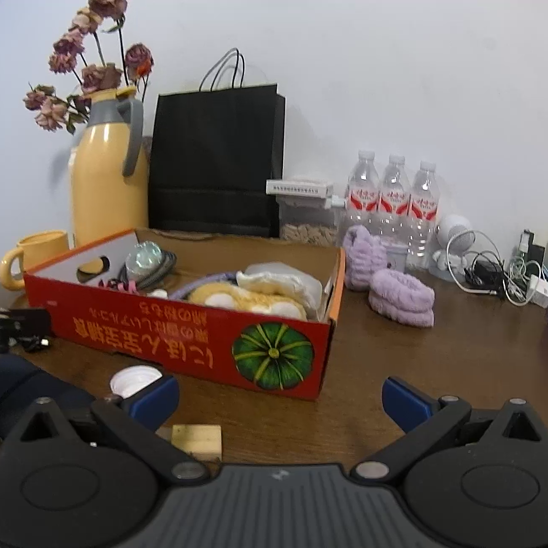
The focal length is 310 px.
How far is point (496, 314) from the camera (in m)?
0.424
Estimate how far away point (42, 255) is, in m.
0.372
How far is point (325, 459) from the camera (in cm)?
18.2
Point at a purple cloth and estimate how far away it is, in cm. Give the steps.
Location: (366, 253)
Edge pixels: (363, 226), (367, 290)
Size in pixels = sqrt((367 - 363)^2 + (290 - 226)^2) = 64 px
Actual size: about 9.4 cm
Distance from the camera = focal length * actual size / size in pixels = 310 * 9.4 / 64 = 45.5 cm
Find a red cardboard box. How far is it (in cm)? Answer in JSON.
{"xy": [228, 347], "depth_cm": 22.4}
